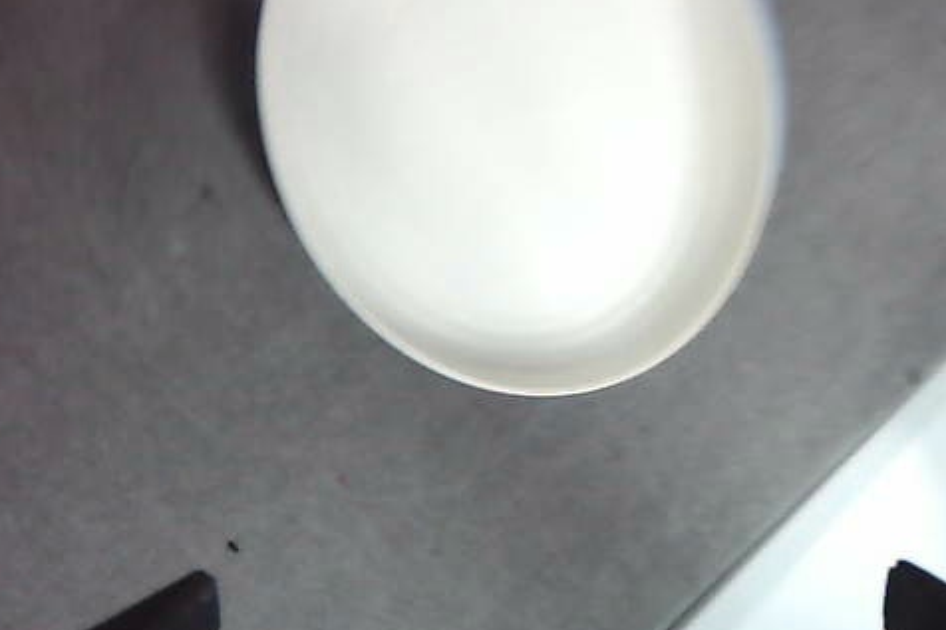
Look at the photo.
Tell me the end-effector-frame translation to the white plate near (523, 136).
1.3 cm to the left, then 3.6 cm up, then 25.2 cm forward
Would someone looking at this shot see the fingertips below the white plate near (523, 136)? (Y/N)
Y
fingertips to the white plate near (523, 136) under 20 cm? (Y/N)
N
